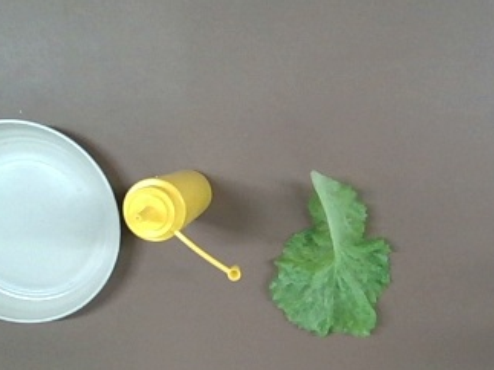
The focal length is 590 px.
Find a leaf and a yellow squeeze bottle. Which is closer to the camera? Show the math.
Leaf: pixel (329, 283), depth ≈ 57.8 cm
Yellow squeeze bottle: pixel (162, 204), depth ≈ 43.2 cm
Depths: 43.2 < 57.8
Closer: yellow squeeze bottle
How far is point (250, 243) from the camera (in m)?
0.590
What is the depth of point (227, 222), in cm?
58.7
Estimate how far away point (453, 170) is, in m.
0.572
